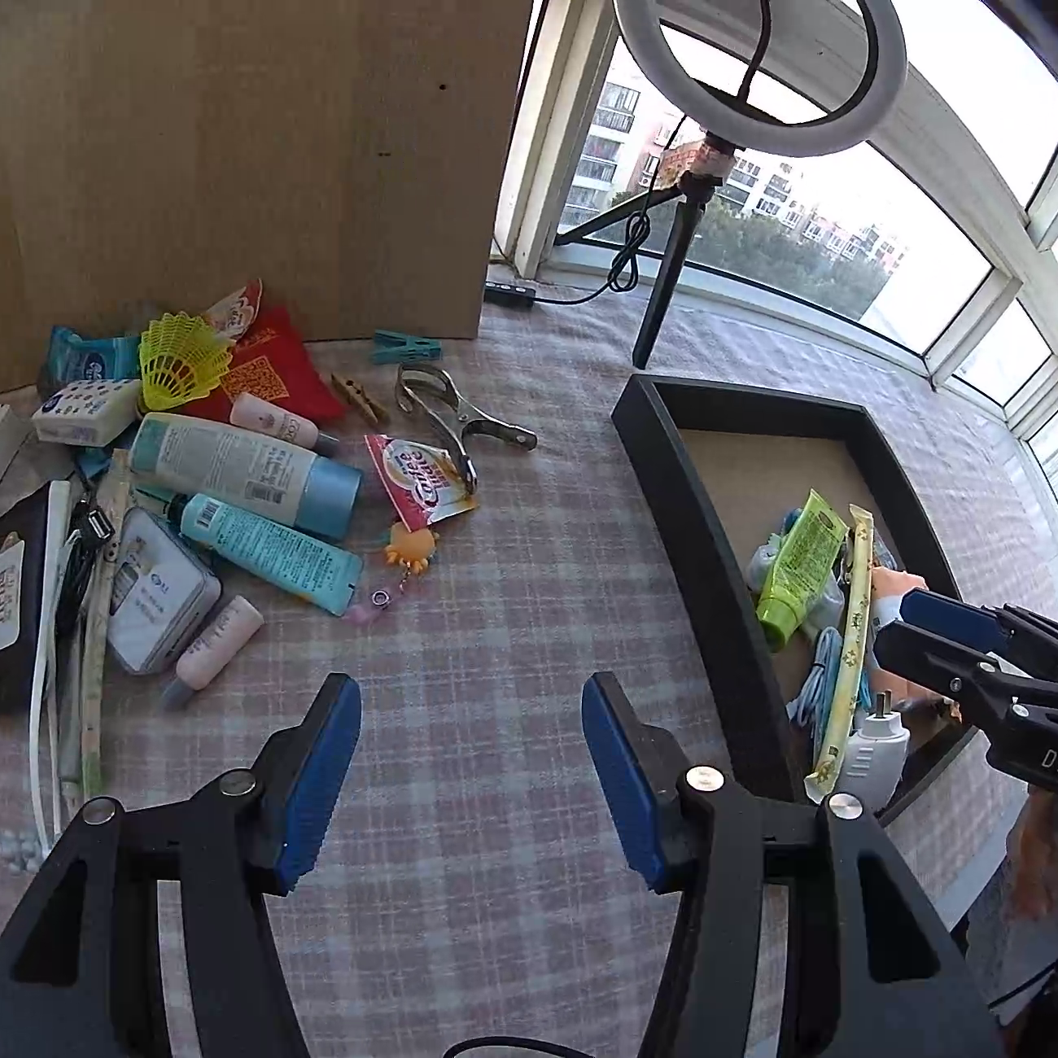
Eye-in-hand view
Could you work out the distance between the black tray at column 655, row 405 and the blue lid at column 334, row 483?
21.6 cm
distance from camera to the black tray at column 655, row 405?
31.7 cm
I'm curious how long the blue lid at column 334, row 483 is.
4.2 cm
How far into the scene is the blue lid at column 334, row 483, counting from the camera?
26.6 cm
